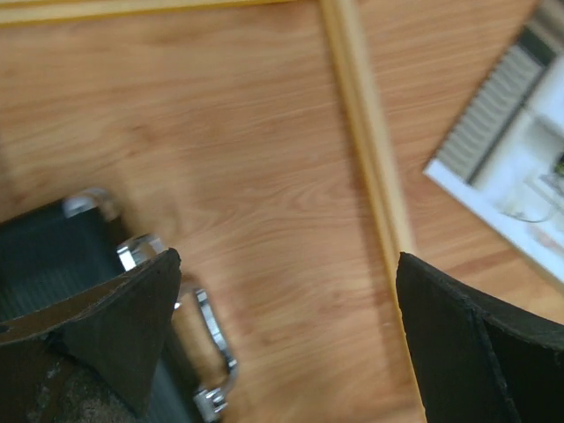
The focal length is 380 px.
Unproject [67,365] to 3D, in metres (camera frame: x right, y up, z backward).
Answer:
(-0.041, -0.030, -0.073)

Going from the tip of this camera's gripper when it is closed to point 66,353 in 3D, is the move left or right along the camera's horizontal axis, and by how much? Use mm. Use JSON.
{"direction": "left", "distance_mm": 43}

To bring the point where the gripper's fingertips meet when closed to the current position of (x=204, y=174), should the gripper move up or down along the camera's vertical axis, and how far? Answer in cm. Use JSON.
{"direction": "up", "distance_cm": 5.1}

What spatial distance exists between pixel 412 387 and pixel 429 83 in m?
0.296

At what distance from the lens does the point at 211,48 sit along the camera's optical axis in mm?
324

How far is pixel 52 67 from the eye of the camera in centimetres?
30.9

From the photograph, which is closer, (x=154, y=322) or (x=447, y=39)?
(x=154, y=322)

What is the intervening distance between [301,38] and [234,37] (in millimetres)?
58

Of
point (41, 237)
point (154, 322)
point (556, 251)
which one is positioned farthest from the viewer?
point (556, 251)

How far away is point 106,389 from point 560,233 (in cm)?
43.4

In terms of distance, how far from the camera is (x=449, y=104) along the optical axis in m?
0.354

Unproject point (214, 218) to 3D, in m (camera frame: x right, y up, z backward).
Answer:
(-0.059, -0.007, -0.336)

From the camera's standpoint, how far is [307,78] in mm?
336

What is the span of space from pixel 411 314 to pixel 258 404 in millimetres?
278

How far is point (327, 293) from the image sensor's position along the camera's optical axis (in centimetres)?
35.5

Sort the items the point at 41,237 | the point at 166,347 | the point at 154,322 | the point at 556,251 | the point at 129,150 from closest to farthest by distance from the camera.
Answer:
the point at 154,322
the point at 41,237
the point at 166,347
the point at 129,150
the point at 556,251

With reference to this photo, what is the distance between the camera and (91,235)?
0.853 feet

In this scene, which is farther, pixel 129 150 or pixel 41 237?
pixel 129 150

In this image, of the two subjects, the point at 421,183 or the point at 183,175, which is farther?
the point at 421,183

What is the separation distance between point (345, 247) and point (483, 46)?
0.755ft

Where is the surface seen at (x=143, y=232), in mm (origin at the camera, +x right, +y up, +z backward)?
(-119, -18, -329)

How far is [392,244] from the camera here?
14.00 inches

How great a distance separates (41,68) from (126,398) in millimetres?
306

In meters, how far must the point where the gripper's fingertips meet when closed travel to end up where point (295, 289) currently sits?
0.209

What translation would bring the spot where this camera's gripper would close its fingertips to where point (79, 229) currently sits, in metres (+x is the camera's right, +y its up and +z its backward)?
(-0.138, 0.007, -0.109)

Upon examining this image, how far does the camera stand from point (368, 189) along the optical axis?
35.2 centimetres

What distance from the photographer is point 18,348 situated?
6.0cm
